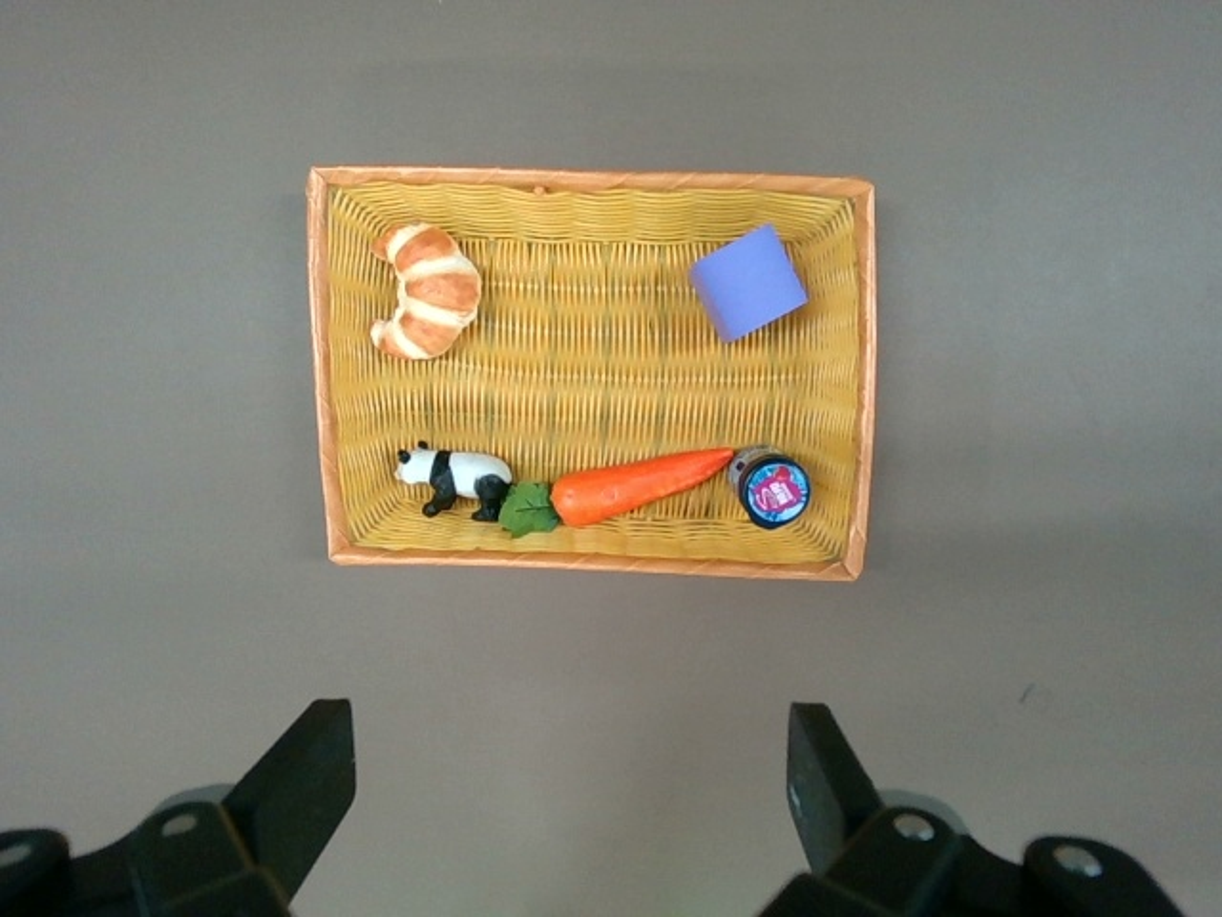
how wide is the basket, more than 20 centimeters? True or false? True.
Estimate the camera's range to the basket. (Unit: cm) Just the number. 58.2
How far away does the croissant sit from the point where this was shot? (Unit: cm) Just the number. 52.8
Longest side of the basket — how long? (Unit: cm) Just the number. 39.7
